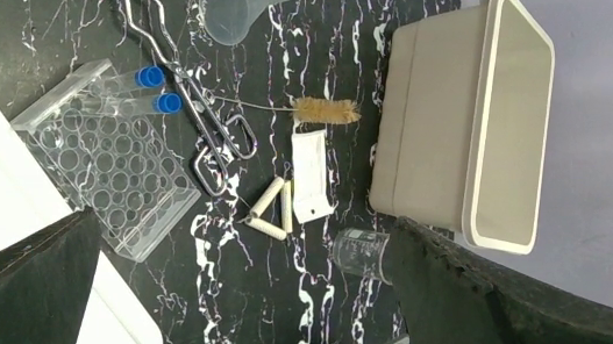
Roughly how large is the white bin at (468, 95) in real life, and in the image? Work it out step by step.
Actual size ≈ 25.6 cm
Edges: (451, 229), (481, 2)
Size in pixels = √((481 − 451)² + (229 − 2)²) = 229 px
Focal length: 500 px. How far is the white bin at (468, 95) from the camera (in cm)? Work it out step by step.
Distance from the camera = focal length × actual size / size in pixels = 500 × 25.6 / 229 = 55.9 cm
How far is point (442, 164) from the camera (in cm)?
55.9
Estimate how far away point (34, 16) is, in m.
0.347
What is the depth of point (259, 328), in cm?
51.7
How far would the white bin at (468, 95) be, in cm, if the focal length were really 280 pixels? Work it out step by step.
Distance from the camera = focal length × actual size / size in pixels = 280 × 25.6 / 229 = 31.3 cm
